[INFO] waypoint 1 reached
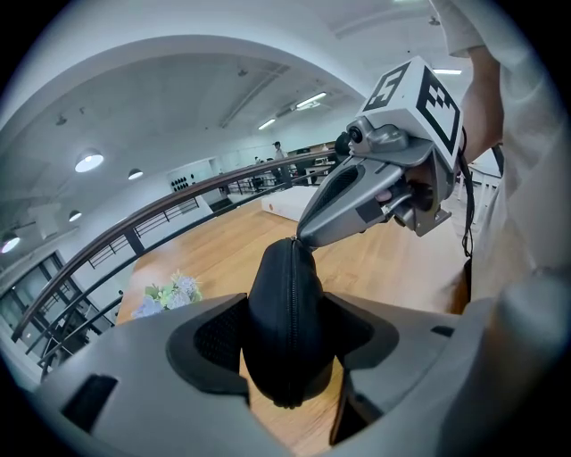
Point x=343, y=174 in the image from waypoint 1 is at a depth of 13.3 cm.
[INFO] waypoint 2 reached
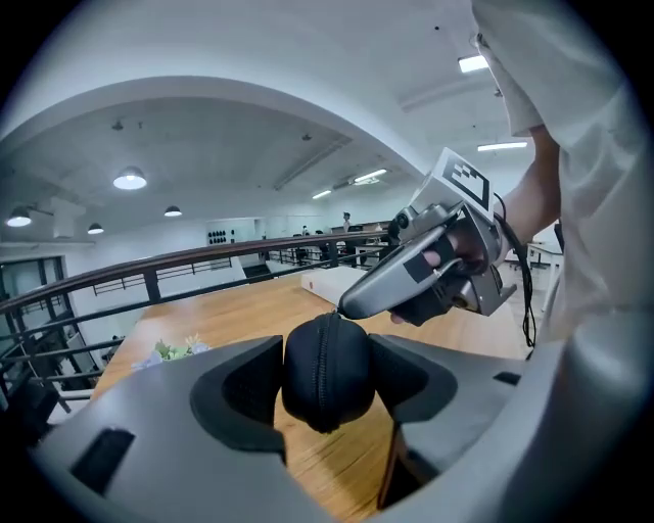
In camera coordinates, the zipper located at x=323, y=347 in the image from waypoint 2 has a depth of 8.8 cm.
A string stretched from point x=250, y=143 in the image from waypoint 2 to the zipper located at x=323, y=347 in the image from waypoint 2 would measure 403.5 cm.
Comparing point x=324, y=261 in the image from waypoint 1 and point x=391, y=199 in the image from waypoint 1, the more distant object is point x=324, y=261 in the image from waypoint 1.
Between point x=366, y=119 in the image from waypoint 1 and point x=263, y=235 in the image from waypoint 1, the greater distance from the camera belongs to point x=263, y=235 in the image from waypoint 1.
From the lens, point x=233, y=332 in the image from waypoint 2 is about 35.3 cm away.
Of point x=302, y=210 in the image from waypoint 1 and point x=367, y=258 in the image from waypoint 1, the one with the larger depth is point x=302, y=210 in the image from waypoint 1.
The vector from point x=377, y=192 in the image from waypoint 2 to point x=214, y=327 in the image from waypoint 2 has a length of 589.3 cm.
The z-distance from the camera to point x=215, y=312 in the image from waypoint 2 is 46.6 cm.
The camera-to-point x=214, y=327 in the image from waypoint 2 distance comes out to 37.0 cm.
